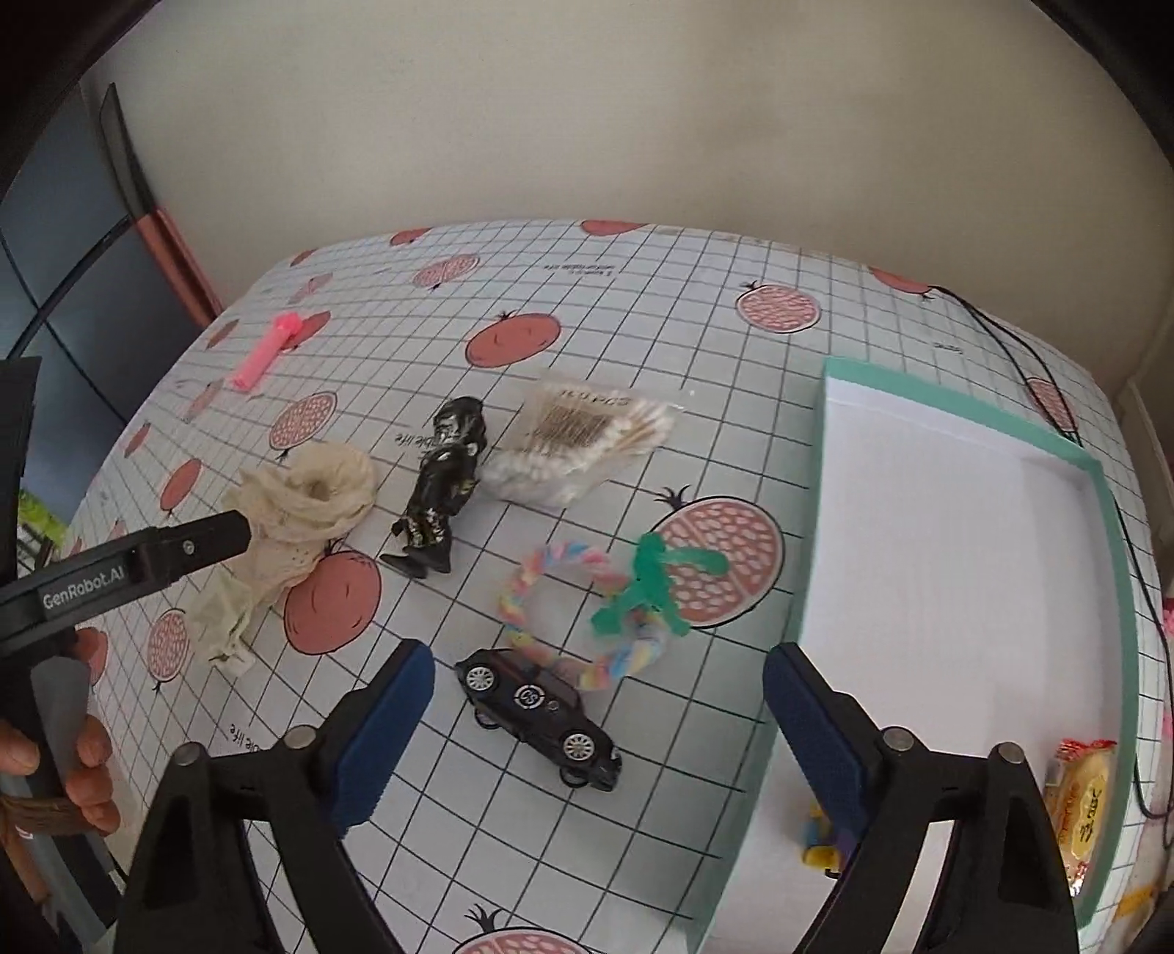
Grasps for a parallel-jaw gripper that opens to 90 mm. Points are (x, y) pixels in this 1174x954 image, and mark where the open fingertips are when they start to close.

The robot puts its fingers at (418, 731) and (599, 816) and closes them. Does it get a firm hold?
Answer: No

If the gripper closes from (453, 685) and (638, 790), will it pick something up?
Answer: Yes

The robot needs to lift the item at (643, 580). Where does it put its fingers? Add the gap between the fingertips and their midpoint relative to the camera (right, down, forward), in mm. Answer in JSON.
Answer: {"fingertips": [[484, 615], [671, 685]], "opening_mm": 86, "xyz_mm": [-9, 54, 180]}

